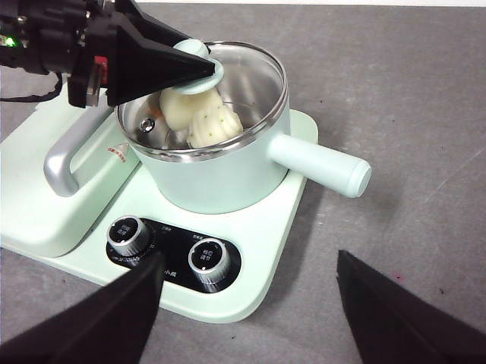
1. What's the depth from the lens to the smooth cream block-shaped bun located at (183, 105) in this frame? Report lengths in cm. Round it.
35 cm
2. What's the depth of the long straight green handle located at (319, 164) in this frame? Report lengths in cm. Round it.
28 cm
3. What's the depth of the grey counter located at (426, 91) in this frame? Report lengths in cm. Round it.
48 cm
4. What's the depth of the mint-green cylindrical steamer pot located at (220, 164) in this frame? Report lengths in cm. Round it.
28 cm
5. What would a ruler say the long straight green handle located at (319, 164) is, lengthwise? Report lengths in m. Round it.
0.09 m
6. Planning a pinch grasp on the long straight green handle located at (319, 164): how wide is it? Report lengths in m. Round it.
0.03 m
